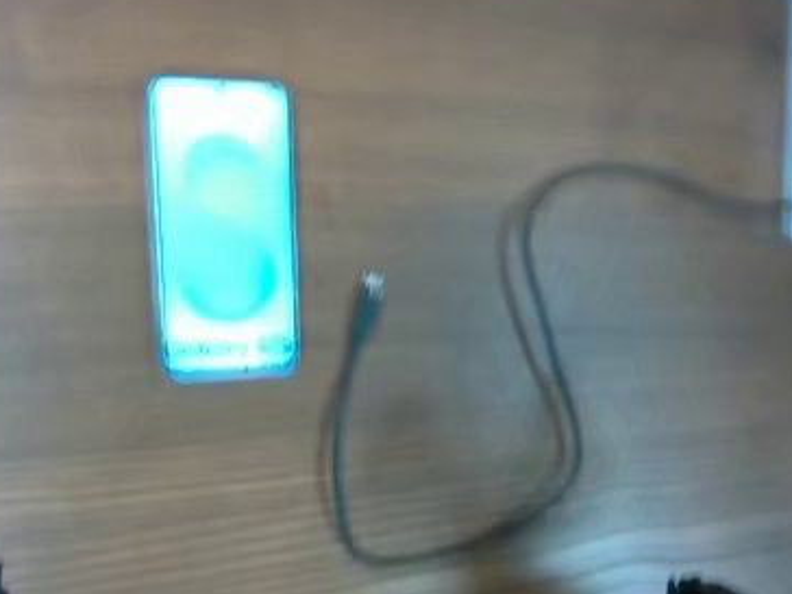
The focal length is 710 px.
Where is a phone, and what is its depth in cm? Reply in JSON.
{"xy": [225, 251], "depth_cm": 36.9}
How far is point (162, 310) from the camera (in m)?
0.363
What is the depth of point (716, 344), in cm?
49.6
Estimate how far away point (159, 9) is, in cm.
35.3
